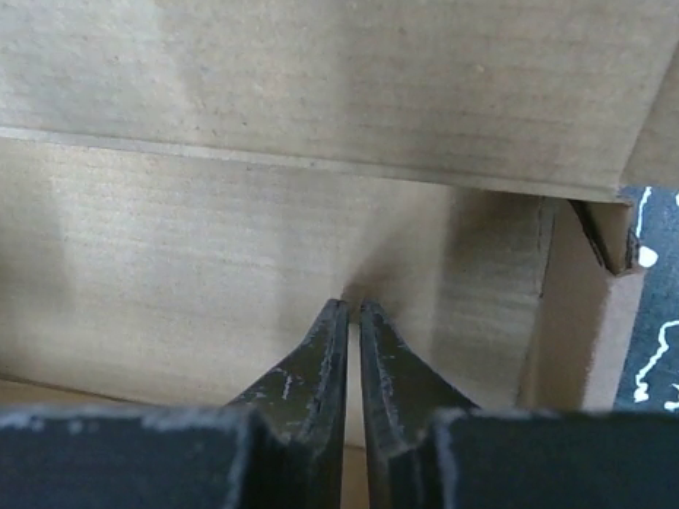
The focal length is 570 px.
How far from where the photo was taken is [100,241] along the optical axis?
166 millimetres

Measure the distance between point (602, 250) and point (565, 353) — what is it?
26 mm

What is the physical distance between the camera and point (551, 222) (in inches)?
5.21

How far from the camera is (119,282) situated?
170 millimetres

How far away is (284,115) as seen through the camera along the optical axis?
8.6 cm

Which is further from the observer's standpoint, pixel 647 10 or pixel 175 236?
pixel 175 236

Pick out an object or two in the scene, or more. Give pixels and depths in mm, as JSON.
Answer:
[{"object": "box", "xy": [285, 35], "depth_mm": 78}]

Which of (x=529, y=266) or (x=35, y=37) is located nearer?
(x=35, y=37)

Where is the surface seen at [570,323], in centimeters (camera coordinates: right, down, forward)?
(4.3, 1.3, 10.4)

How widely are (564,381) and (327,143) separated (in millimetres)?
63

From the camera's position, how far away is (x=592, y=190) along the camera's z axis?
0.079 metres

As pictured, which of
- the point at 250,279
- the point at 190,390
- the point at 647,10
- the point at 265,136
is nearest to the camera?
the point at 647,10

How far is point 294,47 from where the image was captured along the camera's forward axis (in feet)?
0.260

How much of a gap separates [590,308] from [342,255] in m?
0.072

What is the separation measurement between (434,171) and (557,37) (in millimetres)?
24

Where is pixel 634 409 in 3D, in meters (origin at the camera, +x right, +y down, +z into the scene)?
(0.077, 0.041, 0.147)

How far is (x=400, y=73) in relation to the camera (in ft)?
0.258

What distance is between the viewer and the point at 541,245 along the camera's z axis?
0.446 ft
